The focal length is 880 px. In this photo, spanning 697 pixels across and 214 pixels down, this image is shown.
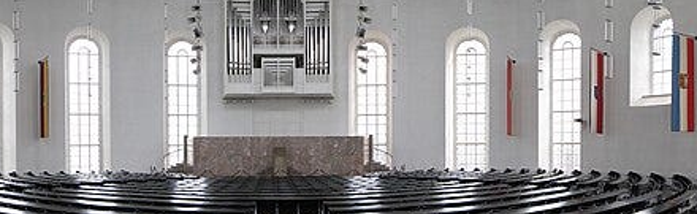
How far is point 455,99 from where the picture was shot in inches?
1283

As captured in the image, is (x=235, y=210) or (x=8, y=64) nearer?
(x=235, y=210)

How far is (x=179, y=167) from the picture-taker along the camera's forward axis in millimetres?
29351

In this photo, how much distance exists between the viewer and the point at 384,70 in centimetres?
3246

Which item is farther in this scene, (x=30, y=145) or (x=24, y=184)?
(x=30, y=145)

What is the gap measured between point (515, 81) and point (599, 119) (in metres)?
4.05

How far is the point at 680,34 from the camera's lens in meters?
25.1

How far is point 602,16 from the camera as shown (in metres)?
28.9

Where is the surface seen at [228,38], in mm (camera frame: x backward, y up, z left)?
(-30094, 2333, 4102)

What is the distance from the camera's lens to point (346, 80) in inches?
1239

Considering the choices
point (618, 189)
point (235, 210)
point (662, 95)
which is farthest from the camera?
point (662, 95)

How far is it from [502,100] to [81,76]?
1491 centimetres

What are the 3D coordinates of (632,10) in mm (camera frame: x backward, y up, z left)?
(-27601, 2964, -8706)

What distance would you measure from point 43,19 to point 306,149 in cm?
1004

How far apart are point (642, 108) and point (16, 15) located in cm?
2013

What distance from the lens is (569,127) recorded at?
102ft

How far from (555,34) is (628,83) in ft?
13.1

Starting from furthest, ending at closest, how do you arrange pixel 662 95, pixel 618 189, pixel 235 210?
pixel 662 95 > pixel 618 189 > pixel 235 210

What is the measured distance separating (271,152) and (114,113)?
6.26 metres

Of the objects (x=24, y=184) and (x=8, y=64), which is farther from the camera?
(x=8, y=64)

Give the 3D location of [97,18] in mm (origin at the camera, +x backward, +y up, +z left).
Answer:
(-30225, 3075, 8702)

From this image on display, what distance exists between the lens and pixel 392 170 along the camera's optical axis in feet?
102

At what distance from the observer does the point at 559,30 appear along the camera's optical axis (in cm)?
3106
